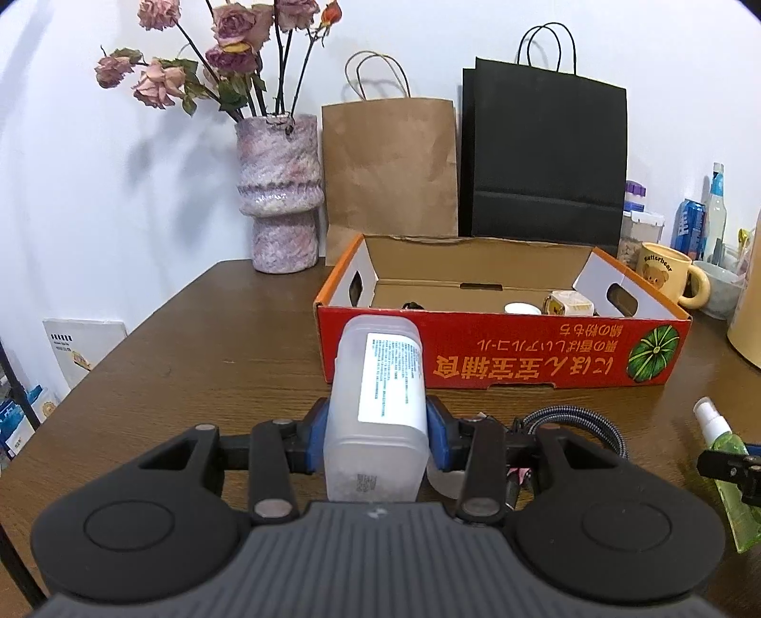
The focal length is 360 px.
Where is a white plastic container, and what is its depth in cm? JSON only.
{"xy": [376, 434], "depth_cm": 11.6}
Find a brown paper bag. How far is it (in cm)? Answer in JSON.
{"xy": [389, 159], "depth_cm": 49.1}
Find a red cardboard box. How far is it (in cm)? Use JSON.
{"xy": [463, 282], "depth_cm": 46.5}
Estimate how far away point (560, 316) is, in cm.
23.3
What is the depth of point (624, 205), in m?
0.451
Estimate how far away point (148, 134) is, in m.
0.529
